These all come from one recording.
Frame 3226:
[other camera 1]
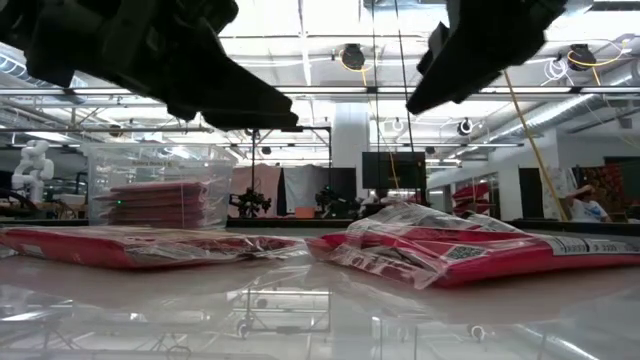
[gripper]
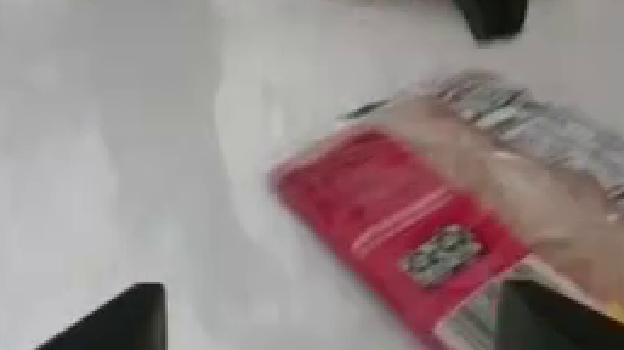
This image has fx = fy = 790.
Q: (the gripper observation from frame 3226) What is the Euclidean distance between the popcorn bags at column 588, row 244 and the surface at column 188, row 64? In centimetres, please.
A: 19.5
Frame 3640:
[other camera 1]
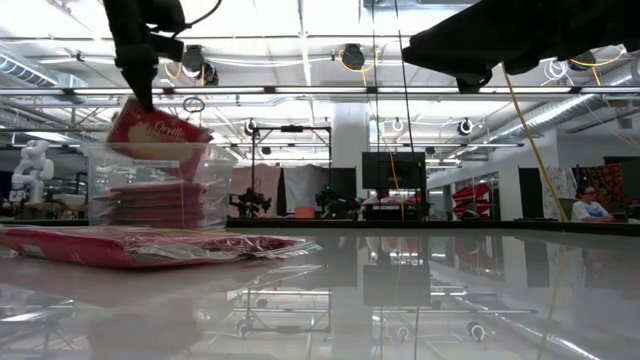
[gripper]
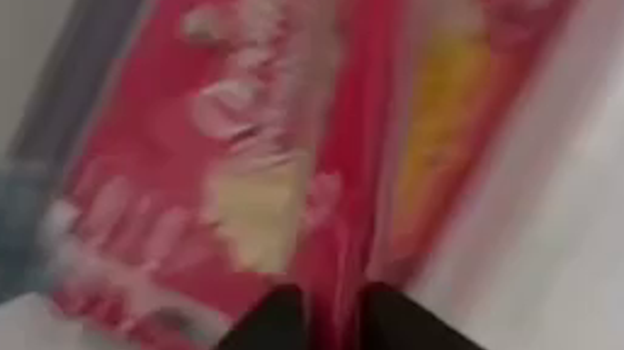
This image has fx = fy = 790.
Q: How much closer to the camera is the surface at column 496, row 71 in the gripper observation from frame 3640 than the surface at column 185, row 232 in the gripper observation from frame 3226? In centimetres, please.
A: 3.9
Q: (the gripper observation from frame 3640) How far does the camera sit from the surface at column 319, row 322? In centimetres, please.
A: 9.5
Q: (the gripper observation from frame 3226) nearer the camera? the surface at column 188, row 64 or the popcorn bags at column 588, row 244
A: popcorn bags at column 588, row 244
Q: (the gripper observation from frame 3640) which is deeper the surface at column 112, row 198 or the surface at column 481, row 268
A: surface at column 481, row 268
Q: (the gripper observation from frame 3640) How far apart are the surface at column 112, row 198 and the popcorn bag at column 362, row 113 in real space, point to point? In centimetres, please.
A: 15.9
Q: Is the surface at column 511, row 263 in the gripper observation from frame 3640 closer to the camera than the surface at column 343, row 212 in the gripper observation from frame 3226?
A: no
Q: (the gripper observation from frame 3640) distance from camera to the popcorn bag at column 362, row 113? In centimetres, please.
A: 10.3
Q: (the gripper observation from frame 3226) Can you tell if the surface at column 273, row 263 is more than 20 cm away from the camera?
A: yes
